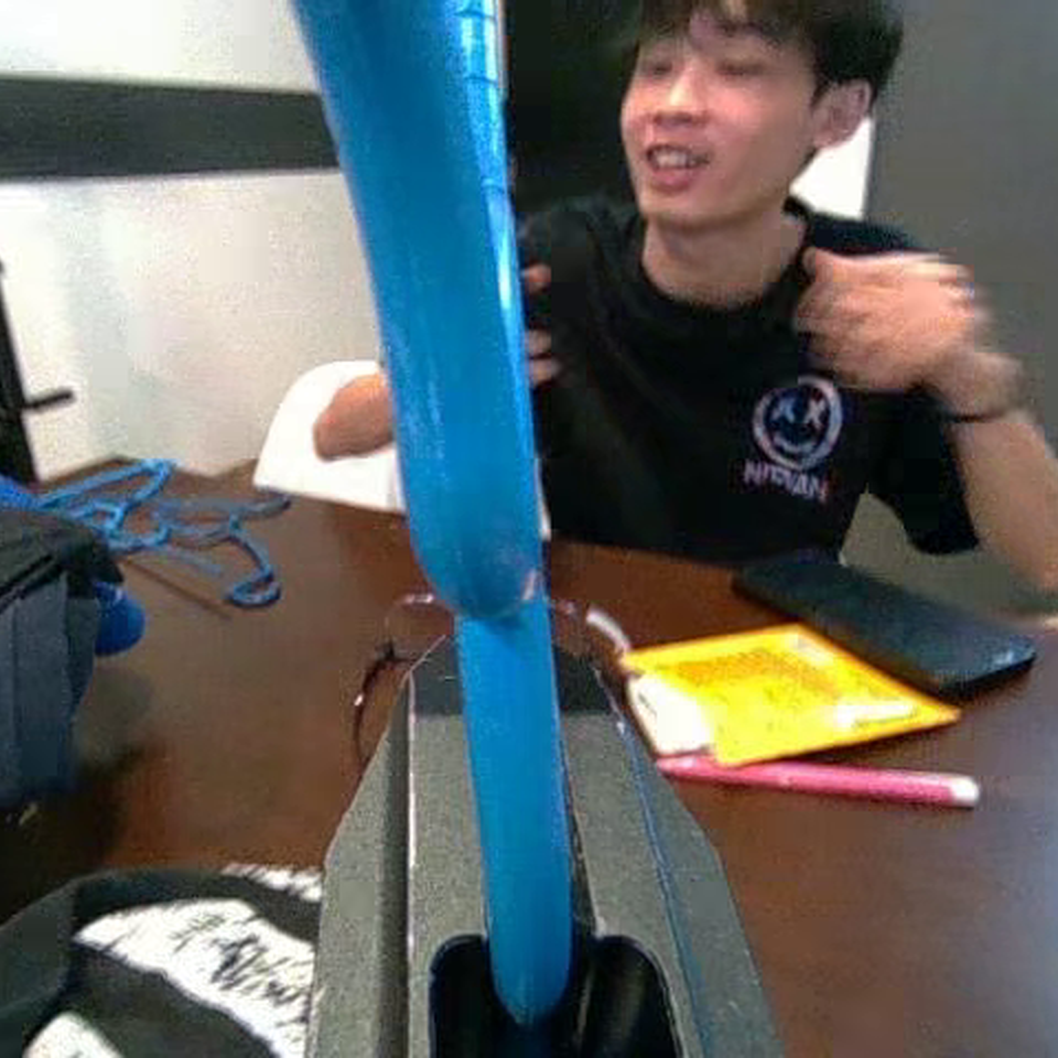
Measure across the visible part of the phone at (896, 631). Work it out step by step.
Physical size ≈ 15.7 cm
Opposite edges: (741, 569), (1009, 676)
Size in pixels = √((1009 − 741)² + (676 − 569)²) = 289 px
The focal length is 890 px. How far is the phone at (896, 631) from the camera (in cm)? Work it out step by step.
Depth = focal length × physical size ÷ size in pixels = 890 × 15.7 ÷ 289 = 48.3 cm
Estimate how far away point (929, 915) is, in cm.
32.3
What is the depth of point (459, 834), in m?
0.072
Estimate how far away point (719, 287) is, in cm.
73.0
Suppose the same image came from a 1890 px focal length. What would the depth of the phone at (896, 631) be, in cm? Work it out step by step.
Depth = focal length × physical size ÷ size in pixels = 1890 × 15.7 ÷ 289 = 102.7 cm
